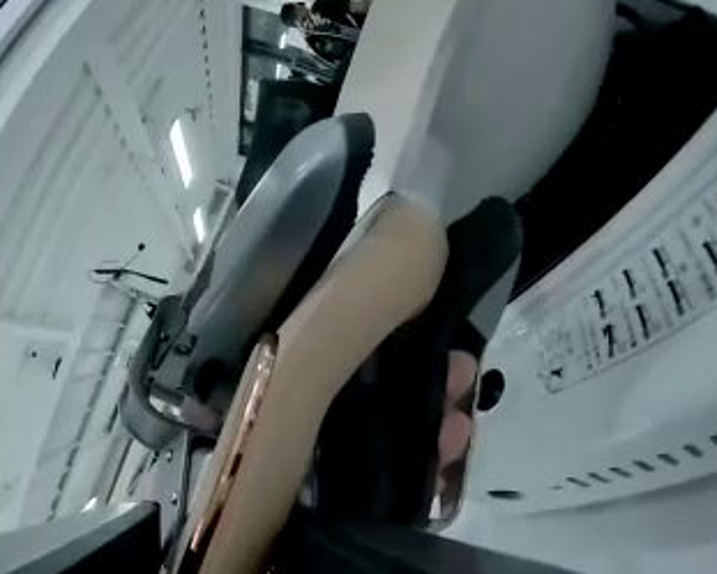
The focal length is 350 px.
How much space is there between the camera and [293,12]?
2332 mm

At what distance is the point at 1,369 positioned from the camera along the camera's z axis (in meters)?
1.608

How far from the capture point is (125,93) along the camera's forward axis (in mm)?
2072

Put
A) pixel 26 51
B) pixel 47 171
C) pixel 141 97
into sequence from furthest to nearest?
pixel 141 97, pixel 47 171, pixel 26 51

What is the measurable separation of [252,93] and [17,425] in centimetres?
515.0

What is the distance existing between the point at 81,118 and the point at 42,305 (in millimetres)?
1542

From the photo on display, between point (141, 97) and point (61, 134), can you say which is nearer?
point (61, 134)

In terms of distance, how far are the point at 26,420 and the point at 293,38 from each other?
14.901ft

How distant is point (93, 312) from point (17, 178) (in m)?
1.243

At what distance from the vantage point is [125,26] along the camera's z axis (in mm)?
1967

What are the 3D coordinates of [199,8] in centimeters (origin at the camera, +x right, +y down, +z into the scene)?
(-140.3, -307.7, 303.4)

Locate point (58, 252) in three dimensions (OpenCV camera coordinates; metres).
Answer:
(-2.315, -0.359, 2.093)

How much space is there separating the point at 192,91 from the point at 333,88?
413.3 cm

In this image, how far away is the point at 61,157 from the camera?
1794 millimetres

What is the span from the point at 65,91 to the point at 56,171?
1.891 feet

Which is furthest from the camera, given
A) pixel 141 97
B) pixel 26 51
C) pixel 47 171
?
pixel 141 97

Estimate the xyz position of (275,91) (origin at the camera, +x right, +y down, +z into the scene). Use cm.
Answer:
(-13.5, -38.0, 63.0)

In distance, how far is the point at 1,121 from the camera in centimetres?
99.2

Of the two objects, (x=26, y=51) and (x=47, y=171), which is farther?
(x=47, y=171)

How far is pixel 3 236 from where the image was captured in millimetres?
1413

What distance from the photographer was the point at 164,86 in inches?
117.55

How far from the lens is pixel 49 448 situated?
103.3cm
